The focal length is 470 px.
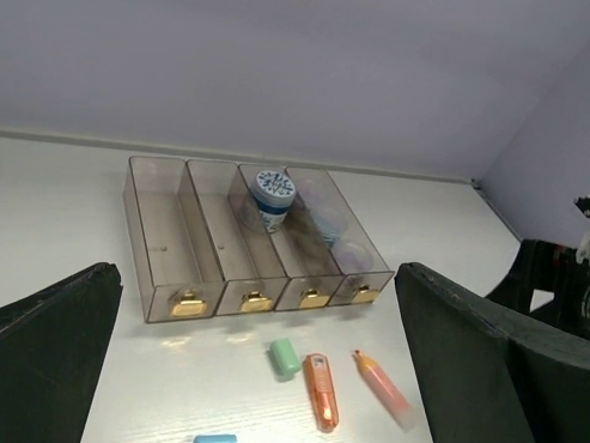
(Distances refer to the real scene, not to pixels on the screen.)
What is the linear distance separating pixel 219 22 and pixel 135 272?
37.6 cm

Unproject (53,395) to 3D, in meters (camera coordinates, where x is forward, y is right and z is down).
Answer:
(0.105, -0.056, 0.040)

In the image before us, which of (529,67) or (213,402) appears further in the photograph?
(529,67)

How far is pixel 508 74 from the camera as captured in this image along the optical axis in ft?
2.969

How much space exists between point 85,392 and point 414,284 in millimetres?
96

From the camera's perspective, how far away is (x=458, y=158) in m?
1.033

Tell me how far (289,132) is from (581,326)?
54.6 cm

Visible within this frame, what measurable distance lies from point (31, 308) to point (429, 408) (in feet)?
0.330

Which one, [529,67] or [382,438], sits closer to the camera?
[382,438]

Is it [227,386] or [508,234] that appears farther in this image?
[508,234]

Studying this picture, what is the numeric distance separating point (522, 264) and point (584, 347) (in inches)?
17.45

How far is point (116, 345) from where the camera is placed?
473 mm

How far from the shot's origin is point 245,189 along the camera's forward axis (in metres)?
0.658

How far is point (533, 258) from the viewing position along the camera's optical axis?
0.475m

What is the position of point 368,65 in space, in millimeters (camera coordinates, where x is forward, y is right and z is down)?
(796, 123, -264)

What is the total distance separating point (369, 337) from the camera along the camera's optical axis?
60.8cm

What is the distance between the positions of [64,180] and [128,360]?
28.5 cm

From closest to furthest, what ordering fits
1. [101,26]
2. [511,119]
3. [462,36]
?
[101,26] < [462,36] < [511,119]

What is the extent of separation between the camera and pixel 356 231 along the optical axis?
68.8cm

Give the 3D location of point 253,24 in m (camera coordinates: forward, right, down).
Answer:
(0.686, -0.062, -0.290)

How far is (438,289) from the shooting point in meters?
0.118

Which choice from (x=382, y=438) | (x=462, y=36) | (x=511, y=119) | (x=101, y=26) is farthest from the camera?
(x=511, y=119)

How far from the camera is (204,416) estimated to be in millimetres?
453
